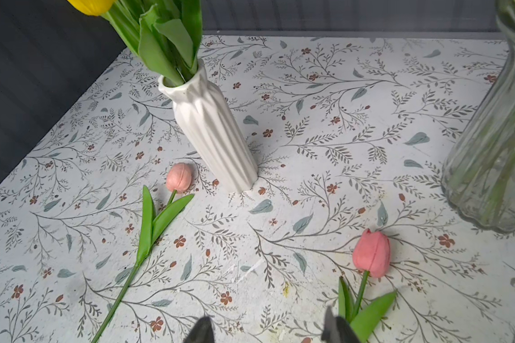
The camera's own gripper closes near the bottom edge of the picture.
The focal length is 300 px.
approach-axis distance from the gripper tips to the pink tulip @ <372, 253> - 0.172 m
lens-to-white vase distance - 0.326 m
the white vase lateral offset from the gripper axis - 0.077 m left
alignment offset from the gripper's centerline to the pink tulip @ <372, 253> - 0.097 m right and 0.125 m down
